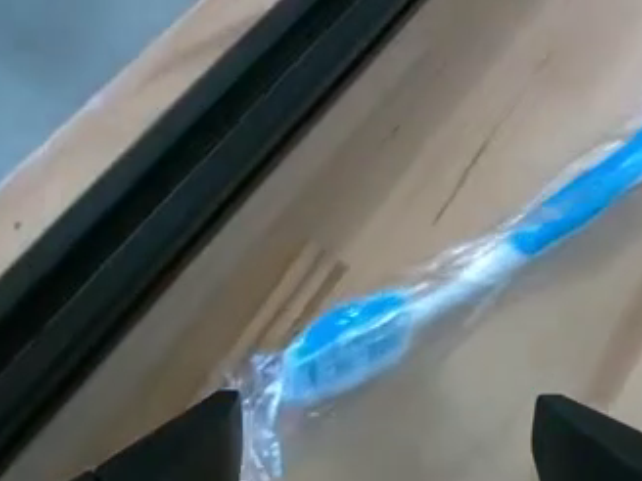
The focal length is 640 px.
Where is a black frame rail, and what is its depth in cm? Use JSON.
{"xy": [190, 180], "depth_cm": 13.4}
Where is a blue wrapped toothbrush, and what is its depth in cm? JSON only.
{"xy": [521, 229], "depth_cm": 15.0}
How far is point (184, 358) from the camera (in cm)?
13.4
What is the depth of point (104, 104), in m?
0.135
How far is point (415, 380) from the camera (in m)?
0.140
